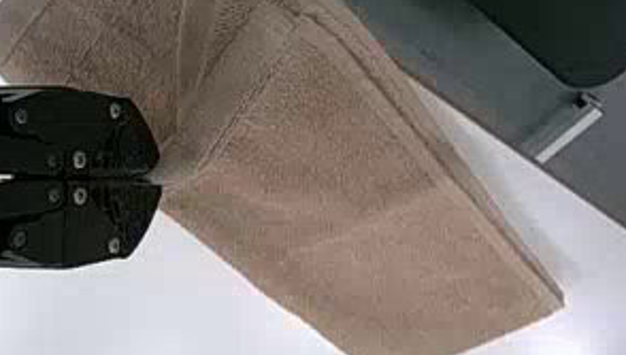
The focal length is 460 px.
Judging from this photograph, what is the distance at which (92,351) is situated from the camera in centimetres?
44.2

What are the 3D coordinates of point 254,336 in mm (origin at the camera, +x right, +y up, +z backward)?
(-54, -148, -428)

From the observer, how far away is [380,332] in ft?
1.275

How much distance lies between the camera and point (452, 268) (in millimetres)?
336

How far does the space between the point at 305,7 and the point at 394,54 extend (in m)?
0.902

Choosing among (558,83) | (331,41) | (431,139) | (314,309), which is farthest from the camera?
(558,83)

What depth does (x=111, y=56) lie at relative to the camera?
255 mm

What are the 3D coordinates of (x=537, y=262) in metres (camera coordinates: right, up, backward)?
(0.166, -0.063, -0.340)

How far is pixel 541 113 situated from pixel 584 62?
18.06 inches

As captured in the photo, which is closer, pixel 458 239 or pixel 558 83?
pixel 458 239

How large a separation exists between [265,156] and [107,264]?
182 millimetres

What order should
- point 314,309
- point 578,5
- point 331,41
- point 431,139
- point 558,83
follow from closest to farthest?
point 331,41, point 431,139, point 314,309, point 578,5, point 558,83

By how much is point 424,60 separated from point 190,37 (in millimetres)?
936

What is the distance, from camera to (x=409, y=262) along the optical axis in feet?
1.098

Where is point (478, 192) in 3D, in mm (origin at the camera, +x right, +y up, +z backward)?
(108, -10, -302)

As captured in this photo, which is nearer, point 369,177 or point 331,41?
point 331,41

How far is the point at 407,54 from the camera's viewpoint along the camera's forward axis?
42.80 inches

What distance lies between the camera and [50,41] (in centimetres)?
25.2

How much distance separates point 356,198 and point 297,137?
0.195ft

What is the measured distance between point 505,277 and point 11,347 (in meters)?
0.449

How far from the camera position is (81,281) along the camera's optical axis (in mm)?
381

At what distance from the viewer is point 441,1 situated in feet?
3.331
